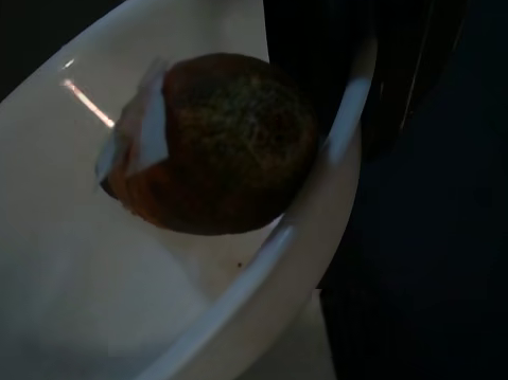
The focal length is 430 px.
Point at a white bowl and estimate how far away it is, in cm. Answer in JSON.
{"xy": [112, 321], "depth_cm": 13.6}
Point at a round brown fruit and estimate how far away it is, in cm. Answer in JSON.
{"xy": [242, 129], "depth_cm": 6.5}
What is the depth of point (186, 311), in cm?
13.0
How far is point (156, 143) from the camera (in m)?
0.07
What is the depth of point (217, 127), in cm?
6.4
